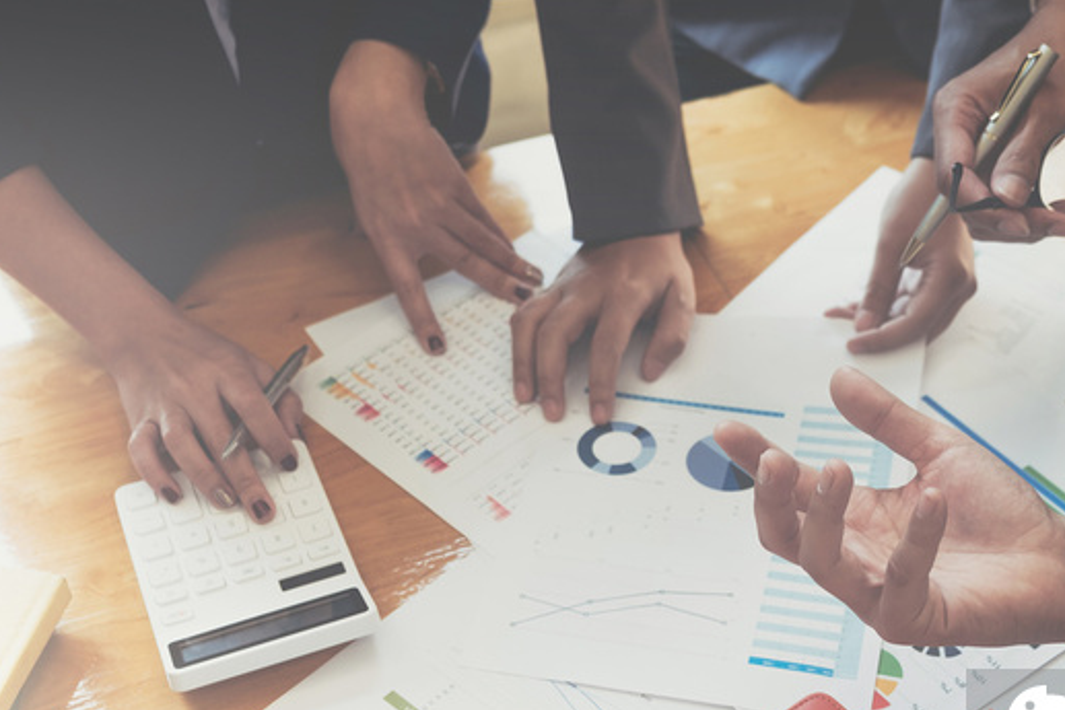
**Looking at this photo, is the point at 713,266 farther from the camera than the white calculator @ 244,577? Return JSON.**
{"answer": true}

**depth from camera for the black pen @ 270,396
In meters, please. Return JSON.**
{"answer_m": 0.695}

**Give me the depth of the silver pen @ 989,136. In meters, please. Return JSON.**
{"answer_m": 0.675}

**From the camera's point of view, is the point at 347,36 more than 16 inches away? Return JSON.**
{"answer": true}

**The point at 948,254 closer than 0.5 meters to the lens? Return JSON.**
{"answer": false}

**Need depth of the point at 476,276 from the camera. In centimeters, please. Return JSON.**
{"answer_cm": 77.5}

